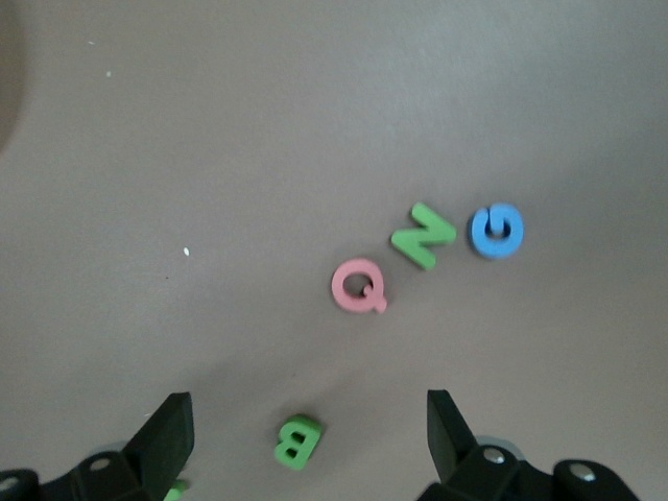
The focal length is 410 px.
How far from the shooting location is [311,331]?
26.0 centimetres

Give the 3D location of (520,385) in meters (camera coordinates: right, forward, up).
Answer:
(0.119, 0.261, -0.087)

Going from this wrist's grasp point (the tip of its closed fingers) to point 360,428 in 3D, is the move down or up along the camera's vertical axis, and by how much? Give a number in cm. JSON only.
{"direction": "down", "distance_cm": 5.7}

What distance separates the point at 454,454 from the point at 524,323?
0.549 feet

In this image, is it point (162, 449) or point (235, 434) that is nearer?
point (162, 449)

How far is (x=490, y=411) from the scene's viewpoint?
0.865 feet

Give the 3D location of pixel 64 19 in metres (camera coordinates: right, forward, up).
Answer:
(-0.164, 0.241, 0.140)

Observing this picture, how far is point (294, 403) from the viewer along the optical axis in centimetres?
26.6

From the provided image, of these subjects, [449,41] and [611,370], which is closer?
[449,41]

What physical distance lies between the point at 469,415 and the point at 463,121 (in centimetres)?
18.8

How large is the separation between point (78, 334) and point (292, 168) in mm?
179

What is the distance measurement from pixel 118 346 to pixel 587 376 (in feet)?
1.006

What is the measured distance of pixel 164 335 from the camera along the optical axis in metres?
0.263

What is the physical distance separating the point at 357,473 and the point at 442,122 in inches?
9.23

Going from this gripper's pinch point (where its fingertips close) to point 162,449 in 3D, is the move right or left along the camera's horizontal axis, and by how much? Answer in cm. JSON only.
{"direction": "left", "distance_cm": 4.3}

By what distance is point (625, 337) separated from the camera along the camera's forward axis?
256mm

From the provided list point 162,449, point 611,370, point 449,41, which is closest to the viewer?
point 162,449

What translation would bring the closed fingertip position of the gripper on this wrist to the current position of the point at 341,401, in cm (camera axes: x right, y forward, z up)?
(1.4, 10.1, -3.8)

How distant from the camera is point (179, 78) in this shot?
243 mm

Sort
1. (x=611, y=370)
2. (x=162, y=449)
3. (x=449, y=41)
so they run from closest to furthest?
1. (x=162, y=449)
2. (x=449, y=41)
3. (x=611, y=370)

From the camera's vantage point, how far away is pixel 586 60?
23.6 centimetres

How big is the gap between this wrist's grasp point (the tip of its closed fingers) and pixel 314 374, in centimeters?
10.1

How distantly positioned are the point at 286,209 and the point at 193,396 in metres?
0.139

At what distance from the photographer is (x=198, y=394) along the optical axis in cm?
26.7

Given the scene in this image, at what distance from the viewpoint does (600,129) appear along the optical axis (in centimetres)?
24.1

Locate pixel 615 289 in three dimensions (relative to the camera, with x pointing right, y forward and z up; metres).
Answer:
(0.176, 0.252, -0.024)

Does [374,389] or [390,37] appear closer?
[390,37]
